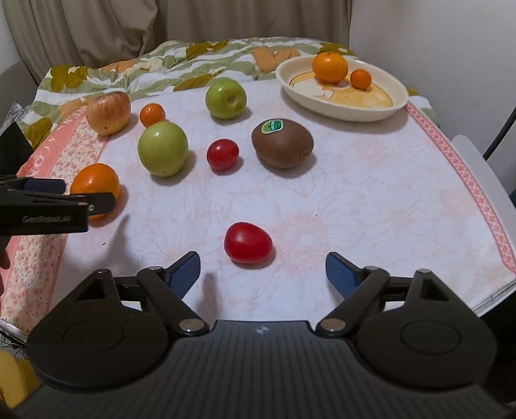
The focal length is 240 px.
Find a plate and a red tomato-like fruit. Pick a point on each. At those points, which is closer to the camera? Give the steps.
Plate: at (312, 99), depth ≈ 26.1 cm
Red tomato-like fruit: at (246, 243), depth ≈ 16.6 cm
Comparison: 16.6 < 26.1
Closer: red tomato-like fruit
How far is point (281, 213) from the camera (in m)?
0.206
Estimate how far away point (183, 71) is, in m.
0.865
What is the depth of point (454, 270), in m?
0.156
